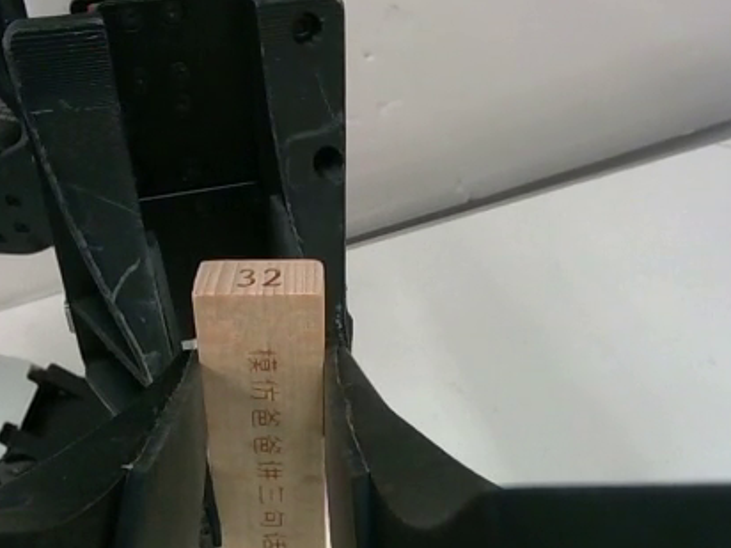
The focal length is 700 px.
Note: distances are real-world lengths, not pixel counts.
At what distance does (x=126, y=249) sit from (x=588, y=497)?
0.450 feet

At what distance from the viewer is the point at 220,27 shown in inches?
6.78

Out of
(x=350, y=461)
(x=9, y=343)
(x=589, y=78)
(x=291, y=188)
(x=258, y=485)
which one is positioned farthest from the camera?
(x=589, y=78)

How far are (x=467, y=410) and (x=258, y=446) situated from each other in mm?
428

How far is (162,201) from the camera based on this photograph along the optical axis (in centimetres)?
18.8

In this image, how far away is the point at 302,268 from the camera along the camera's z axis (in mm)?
135

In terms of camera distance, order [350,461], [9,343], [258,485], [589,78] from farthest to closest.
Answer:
[589,78] > [9,343] > [258,485] > [350,461]

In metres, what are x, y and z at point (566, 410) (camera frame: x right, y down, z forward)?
(0.149, 0.102, 0.540)

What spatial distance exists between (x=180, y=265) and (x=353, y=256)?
20.07 inches

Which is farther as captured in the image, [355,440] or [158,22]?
[158,22]

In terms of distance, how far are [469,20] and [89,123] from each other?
58.6cm

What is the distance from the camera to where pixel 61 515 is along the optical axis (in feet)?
0.205

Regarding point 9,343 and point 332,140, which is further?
point 9,343

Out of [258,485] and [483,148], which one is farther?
[483,148]

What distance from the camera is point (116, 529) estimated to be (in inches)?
2.58

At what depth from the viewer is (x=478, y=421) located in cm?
54.4

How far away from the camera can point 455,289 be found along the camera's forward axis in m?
0.651

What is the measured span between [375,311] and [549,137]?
0.308m

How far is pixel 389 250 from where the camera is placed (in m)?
0.705

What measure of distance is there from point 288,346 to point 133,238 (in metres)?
0.050

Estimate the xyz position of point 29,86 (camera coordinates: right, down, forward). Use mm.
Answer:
(-74, -42, 148)

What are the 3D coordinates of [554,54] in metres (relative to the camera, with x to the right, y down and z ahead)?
(0.189, -0.222, 0.730)

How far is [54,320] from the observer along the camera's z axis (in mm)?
703
